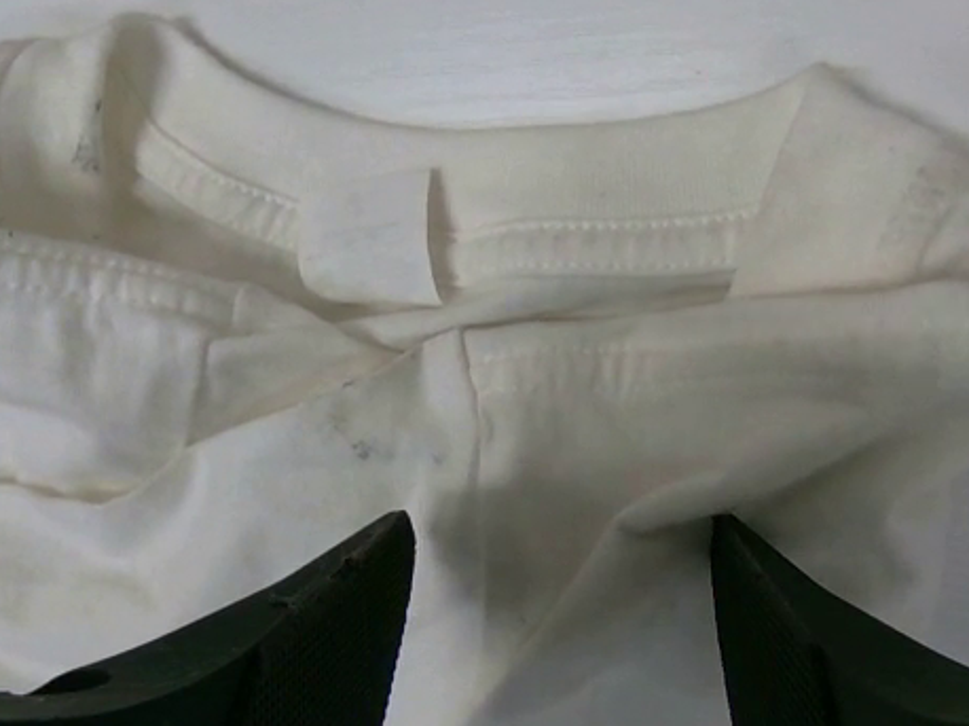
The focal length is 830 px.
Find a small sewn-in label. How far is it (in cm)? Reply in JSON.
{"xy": [367, 240], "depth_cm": 15.5}
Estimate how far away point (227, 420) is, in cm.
16.0
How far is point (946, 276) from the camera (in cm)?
12.7
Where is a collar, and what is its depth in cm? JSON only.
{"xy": [595, 197], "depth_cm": 14.5}
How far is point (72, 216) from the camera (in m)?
0.17
